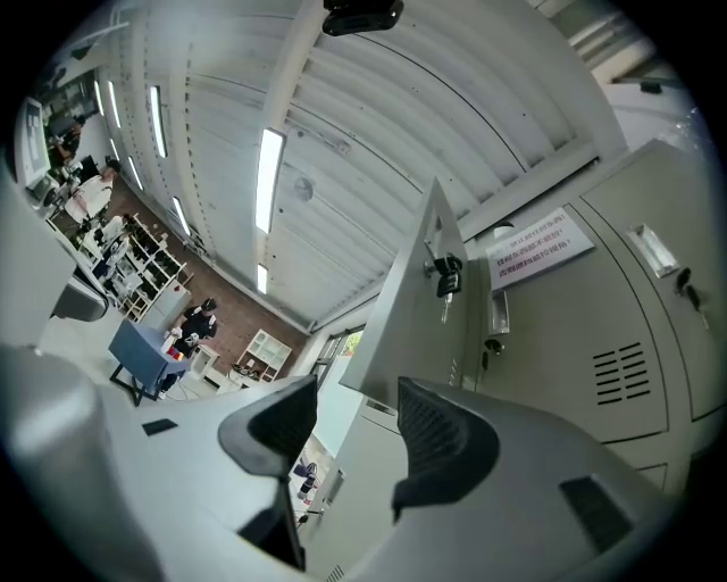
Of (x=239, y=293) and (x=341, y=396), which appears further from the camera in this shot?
(x=239, y=293)

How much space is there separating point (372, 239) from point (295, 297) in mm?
2780

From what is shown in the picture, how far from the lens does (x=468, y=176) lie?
102.2cm

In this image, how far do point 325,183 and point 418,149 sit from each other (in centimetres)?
93.4

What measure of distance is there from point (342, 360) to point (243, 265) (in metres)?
3.252

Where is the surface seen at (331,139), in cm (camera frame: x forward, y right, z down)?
(115.7, -24.6, -131.3)

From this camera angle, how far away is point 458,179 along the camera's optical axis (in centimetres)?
107.1

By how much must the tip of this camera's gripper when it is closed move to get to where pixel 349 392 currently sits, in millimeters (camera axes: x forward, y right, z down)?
(1900, -129, 1219)

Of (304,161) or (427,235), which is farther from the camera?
(304,161)

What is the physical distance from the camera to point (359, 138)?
109.3cm

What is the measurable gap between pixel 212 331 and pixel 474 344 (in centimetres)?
294.4

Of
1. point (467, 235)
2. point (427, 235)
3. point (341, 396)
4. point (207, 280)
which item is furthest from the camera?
point (207, 280)

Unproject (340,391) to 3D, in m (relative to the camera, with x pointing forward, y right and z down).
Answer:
(2.191, -0.276, 1.373)

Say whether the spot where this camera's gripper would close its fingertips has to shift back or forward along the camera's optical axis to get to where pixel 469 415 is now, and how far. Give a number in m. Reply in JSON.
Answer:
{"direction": "back", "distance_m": 0.063}

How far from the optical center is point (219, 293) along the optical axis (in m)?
3.914

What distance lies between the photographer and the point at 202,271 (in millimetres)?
3828

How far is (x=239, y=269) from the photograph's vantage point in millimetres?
4020

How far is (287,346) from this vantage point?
432.6 centimetres

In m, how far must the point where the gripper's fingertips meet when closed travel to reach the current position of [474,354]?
0.267

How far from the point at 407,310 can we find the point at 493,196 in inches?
61.25

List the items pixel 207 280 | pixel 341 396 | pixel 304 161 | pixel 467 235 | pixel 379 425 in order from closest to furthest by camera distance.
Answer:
pixel 379 425, pixel 467 235, pixel 304 161, pixel 341 396, pixel 207 280

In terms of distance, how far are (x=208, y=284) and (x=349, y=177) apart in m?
4.812

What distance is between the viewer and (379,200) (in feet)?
4.858

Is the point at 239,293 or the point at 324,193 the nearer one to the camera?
the point at 324,193

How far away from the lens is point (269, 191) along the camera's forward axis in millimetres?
1372

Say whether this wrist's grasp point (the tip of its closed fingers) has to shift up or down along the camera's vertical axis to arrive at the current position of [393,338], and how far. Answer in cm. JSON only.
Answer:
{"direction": "up", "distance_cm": 2.3}

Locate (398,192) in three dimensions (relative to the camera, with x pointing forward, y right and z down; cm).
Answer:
(135.8, 33.5, -88.4)
